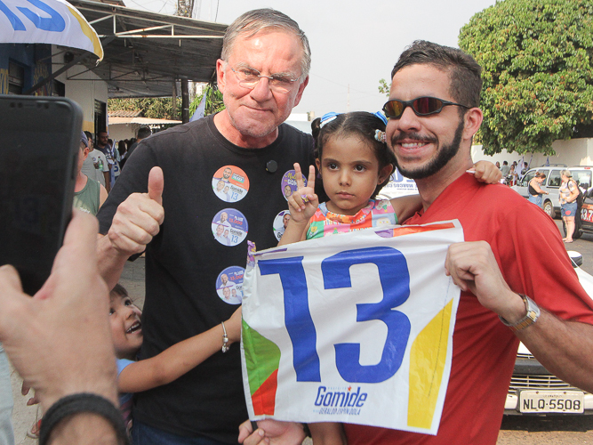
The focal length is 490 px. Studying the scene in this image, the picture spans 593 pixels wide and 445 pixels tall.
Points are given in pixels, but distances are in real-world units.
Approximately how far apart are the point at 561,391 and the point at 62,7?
5.90 metres

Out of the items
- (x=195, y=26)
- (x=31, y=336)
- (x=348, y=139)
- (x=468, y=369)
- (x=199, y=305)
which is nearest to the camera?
(x=31, y=336)

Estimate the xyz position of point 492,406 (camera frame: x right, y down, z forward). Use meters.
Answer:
(0.70, 0.66, 1.80)

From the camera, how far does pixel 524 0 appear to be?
28.8m

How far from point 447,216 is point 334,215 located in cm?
83

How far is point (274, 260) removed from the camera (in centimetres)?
204

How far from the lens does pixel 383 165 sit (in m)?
2.82

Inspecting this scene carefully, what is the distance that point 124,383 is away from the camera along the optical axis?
6.99ft

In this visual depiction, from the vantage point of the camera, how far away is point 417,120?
6.96 feet

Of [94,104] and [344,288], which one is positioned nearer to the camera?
[344,288]

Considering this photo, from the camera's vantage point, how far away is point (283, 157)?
94.6 inches

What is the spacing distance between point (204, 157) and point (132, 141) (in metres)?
19.2

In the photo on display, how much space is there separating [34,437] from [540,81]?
1216 inches

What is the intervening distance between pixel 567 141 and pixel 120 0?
3061cm

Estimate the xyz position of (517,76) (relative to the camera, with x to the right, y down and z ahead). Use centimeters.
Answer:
(1288, -847, 2908)

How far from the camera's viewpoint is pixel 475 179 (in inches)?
80.5

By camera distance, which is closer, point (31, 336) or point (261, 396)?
point (31, 336)

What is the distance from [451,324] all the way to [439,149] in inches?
30.4

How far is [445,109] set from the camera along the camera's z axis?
2111mm

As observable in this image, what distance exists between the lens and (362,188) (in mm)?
2655

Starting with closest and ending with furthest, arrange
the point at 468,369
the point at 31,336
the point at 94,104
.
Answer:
the point at 31,336
the point at 468,369
the point at 94,104

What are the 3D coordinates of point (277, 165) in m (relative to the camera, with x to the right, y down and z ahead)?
(-0.09, -0.27, 2.35)

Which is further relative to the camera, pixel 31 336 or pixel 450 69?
pixel 450 69
